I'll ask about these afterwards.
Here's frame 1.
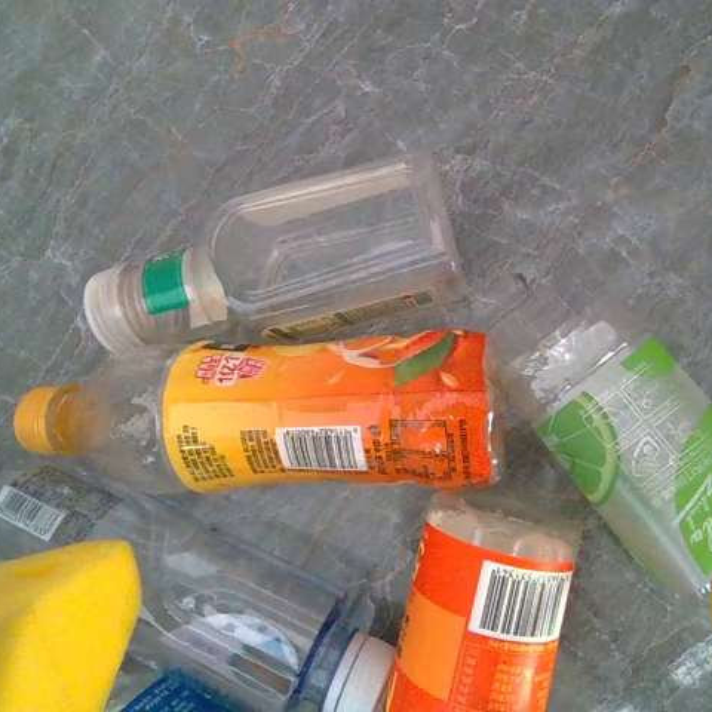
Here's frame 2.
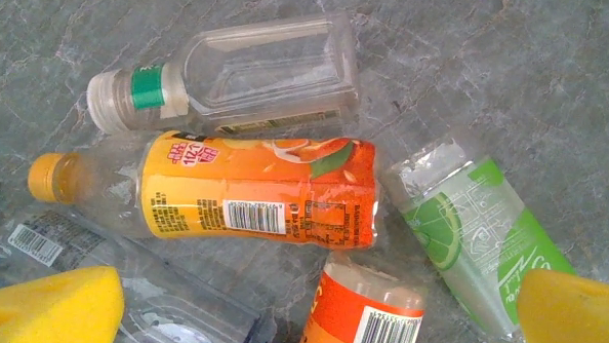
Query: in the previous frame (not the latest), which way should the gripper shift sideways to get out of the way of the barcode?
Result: Left.
